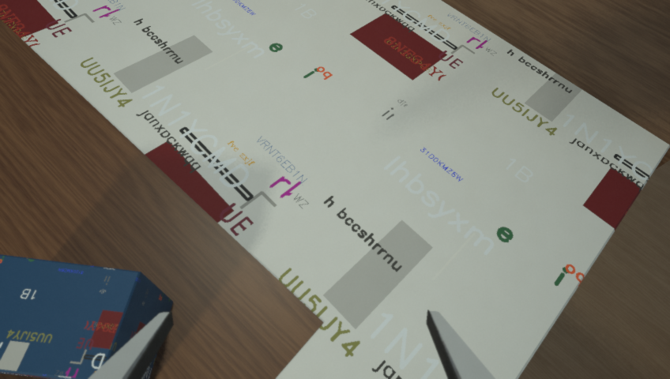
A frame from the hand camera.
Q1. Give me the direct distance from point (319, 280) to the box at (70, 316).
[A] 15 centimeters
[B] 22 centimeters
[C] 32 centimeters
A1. [A]

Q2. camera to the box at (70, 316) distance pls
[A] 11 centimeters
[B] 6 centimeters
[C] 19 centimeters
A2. [C]

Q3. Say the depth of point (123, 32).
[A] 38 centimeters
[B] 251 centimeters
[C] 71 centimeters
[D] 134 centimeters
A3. [A]

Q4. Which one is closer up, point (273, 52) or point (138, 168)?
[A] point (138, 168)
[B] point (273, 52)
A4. [A]

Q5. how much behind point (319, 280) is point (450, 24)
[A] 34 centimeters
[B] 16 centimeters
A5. [B]

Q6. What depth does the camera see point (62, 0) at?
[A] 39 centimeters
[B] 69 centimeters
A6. [A]

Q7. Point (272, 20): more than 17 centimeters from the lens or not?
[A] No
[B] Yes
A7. [B]

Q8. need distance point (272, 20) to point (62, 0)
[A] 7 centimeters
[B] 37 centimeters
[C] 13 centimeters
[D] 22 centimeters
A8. [D]

